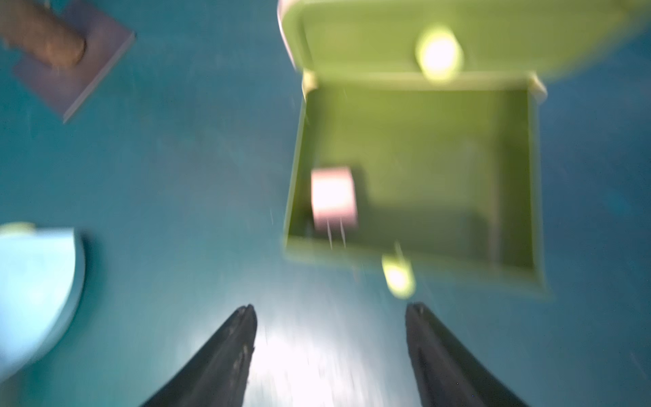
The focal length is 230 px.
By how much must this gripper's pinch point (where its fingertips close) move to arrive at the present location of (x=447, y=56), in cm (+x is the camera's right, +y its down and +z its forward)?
(7.0, -13.1, 4.5)

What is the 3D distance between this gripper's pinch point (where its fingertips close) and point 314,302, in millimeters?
144

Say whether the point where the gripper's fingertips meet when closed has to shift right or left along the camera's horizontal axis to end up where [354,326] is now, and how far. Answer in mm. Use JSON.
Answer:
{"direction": "right", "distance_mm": 25}

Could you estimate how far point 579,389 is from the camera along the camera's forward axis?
7.52 inches

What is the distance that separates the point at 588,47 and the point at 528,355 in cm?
22.4

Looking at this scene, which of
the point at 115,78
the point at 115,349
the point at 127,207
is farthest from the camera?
the point at 115,78

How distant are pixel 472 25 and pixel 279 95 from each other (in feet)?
0.68

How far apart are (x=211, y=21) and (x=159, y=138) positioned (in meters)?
0.17

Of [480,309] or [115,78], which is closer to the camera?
[480,309]

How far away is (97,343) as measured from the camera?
245mm

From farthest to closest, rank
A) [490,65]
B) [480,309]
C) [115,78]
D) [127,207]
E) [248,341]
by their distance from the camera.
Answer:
[115,78]
[127,207]
[480,309]
[490,65]
[248,341]

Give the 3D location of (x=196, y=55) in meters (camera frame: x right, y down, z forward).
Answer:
(-0.174, -0.180, 0.311)

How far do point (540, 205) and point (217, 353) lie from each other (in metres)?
0.29

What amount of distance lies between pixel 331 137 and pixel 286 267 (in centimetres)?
14.2

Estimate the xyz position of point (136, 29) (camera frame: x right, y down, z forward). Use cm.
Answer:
(-27.6, -22.9, 33.4)

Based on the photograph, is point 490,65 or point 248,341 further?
point 490,65

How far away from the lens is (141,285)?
0.25m

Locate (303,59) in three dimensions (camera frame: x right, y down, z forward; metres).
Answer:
(-0.015, -0.093, 0.165)

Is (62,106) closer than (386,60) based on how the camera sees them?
No

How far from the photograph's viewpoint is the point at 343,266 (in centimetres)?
23.3

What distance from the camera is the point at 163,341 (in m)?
0.24

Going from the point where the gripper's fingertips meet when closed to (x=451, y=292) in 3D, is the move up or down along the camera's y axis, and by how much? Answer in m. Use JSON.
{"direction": "down", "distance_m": 0.034}

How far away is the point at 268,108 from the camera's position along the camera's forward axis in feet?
0.92

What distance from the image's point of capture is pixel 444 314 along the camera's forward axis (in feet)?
0.70

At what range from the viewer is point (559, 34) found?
13.1 cm

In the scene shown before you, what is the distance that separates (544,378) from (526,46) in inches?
9.72

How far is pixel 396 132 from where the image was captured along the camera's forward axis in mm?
249
